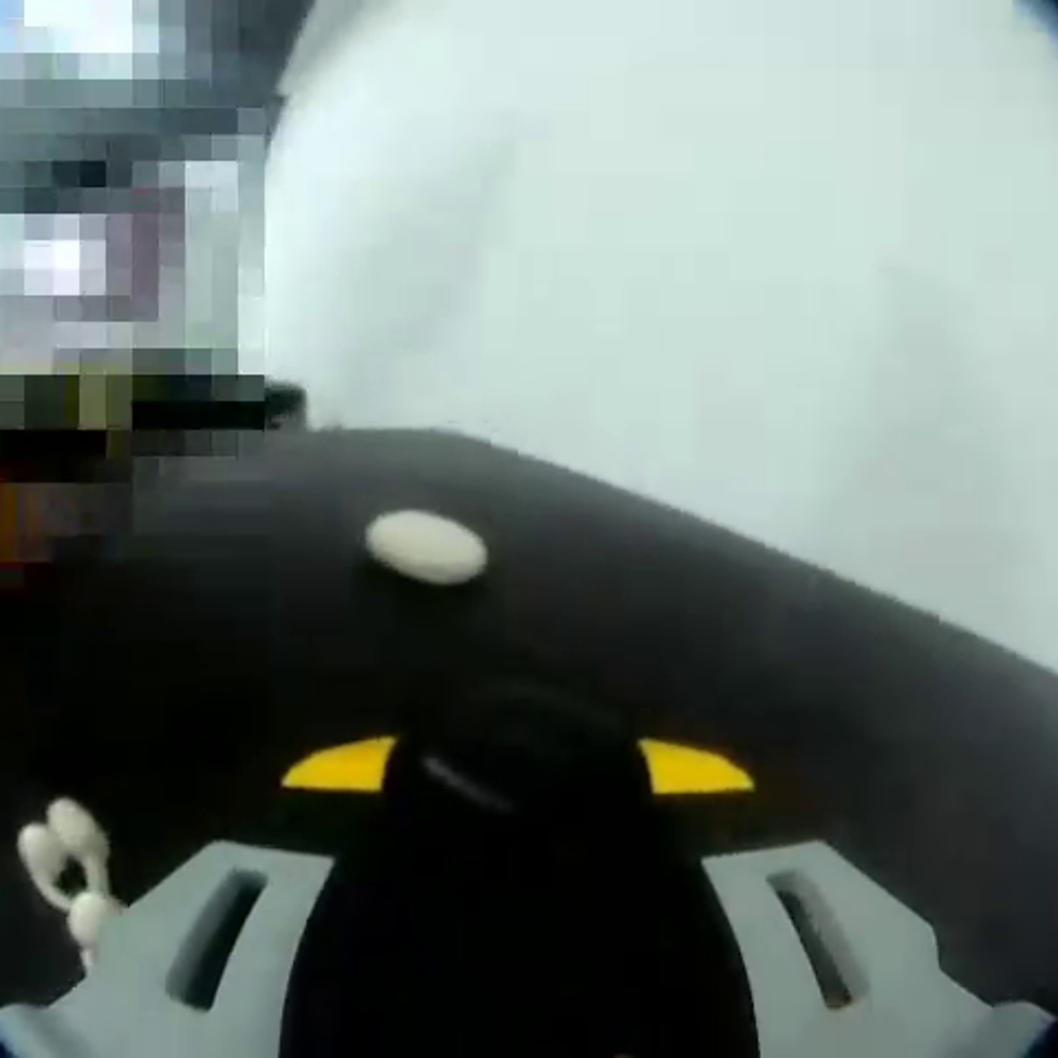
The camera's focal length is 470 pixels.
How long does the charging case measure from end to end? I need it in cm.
Roughly 6.4 centimetres at its longest.
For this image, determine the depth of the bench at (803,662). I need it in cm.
Around 20.6 centimetres.
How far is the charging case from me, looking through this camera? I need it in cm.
Close to 22.3 centimetres.
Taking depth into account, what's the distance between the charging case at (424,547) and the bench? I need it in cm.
Somewhere around 20.5 centimetres.
